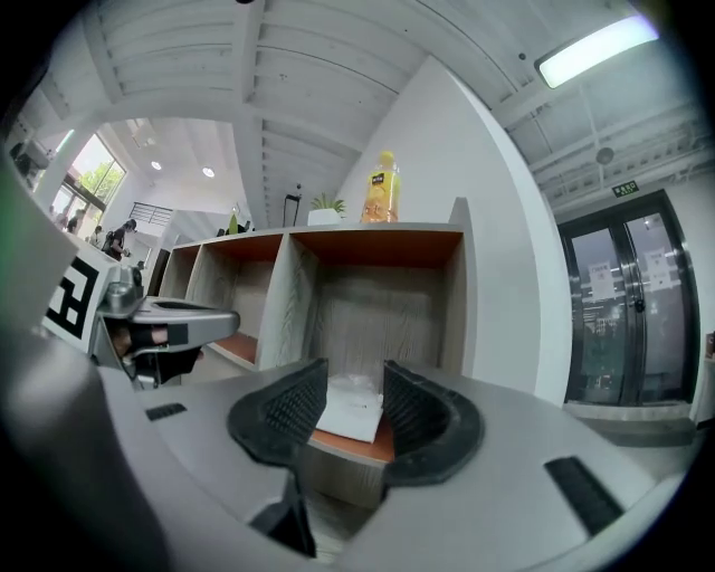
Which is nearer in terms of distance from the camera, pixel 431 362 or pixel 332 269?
pixel 431 362

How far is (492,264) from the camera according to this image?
10.03 inches

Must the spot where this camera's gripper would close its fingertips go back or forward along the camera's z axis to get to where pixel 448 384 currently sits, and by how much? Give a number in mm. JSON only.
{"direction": "back", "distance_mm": 38}

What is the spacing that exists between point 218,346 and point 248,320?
168mm

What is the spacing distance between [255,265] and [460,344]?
19.24 inches

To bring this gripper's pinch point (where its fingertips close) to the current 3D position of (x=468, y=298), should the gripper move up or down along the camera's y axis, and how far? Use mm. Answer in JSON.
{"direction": "up", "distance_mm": 34}

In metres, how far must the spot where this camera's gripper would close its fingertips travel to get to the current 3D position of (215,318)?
0.13

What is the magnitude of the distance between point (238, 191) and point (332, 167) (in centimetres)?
274.6

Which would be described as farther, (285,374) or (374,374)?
(374,374)

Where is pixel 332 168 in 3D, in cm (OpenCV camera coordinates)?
(-31.4, -140.8, 186.7)

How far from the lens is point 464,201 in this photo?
184mm

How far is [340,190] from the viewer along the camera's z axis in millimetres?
2116

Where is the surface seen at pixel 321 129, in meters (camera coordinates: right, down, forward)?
(-0.322, -1.348, 1.180)

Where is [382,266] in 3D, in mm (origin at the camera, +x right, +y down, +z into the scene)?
(49, -28, 325)

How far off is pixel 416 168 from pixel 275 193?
8.586ft

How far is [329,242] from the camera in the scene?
25.9 centimetres

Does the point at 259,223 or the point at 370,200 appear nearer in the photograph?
the point at 370,200

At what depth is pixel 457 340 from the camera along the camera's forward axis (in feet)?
0.56

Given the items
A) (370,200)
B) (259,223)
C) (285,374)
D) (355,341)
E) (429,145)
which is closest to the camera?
(285,374)

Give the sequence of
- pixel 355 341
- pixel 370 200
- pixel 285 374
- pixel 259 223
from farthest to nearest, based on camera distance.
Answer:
pixel 259 223 → pixel 355 341 → pixel 370 200 → pixel 285 374

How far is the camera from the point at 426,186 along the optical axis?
47.2 centimetres

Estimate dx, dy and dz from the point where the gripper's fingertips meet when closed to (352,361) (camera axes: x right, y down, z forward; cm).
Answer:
(-0.3, 9.7, 19.0)

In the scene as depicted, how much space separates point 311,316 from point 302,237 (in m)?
0.15

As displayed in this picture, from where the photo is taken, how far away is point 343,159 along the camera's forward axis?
1720mm

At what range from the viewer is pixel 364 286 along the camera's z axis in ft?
1.07

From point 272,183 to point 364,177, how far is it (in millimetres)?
1836

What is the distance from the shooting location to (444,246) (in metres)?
0.21
